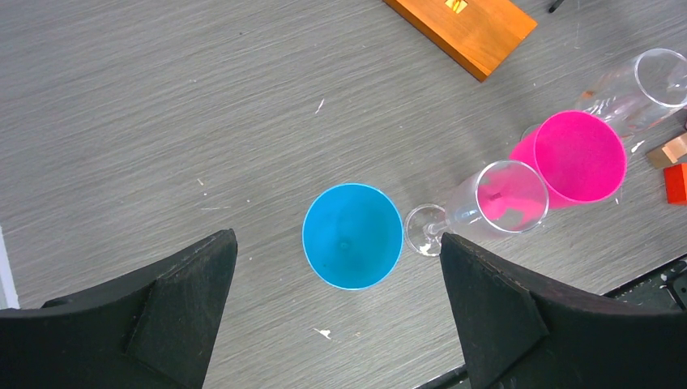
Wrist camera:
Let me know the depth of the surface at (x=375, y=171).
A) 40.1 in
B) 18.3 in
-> B)
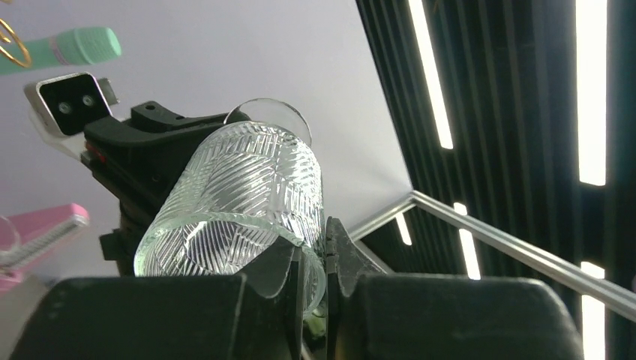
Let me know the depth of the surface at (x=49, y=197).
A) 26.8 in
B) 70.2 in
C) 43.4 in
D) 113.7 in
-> A)
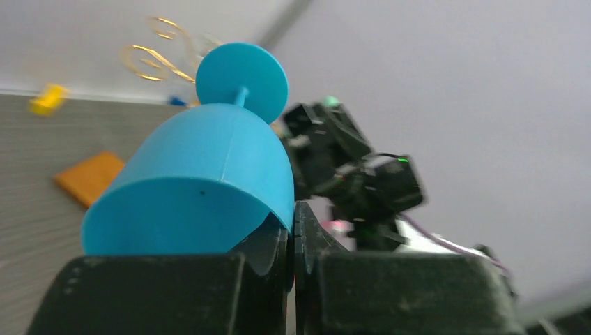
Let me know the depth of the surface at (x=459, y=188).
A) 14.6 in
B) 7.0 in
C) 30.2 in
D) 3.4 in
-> C)
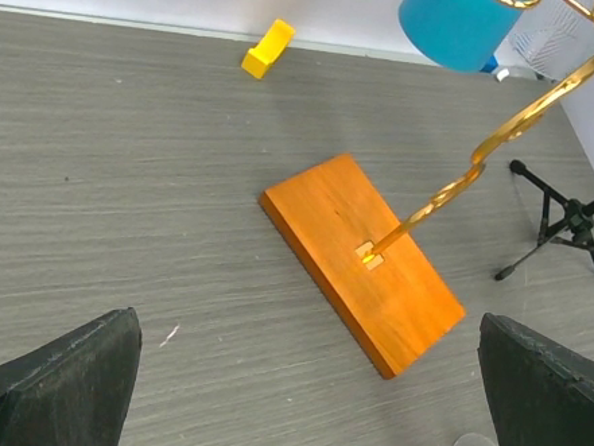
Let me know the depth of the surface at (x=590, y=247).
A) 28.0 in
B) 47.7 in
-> A)
